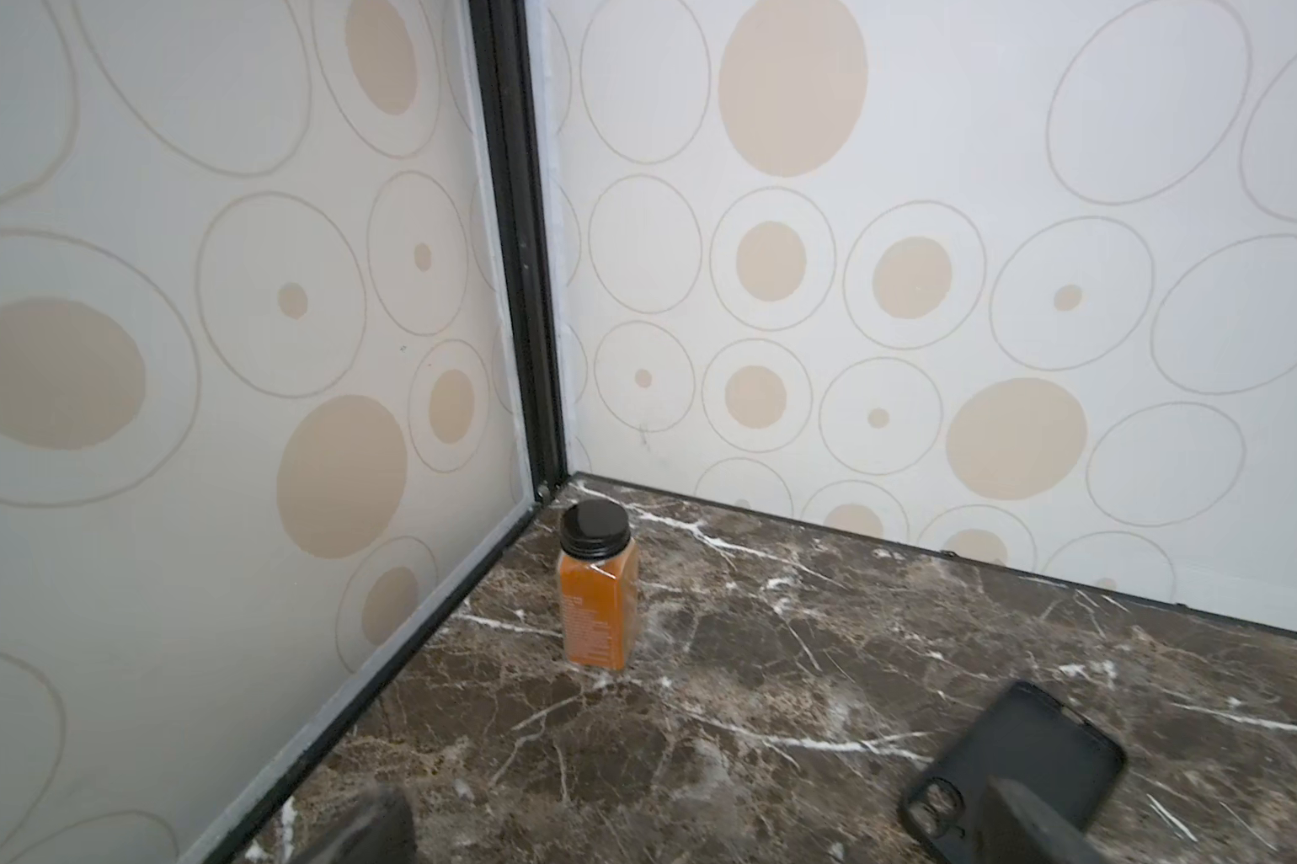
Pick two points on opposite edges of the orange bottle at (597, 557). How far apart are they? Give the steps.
Actual size ≈ 10.5 cm
Opposite edges: (597, 498), (597, 665)
Apparent size = 665 - 498 = 167 px
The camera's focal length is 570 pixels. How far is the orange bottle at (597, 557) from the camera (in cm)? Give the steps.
Depth = focal length * actual size / apparent size = 570 * 10.5 / 167 = 35.8 cm
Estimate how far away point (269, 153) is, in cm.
29.8
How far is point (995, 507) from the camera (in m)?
0.508
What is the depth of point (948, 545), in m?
0.537
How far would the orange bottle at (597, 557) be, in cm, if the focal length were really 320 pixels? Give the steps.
Depth = focal length * actual size / apparent size = 320 * 10.5 / 167 = 20.1 cm
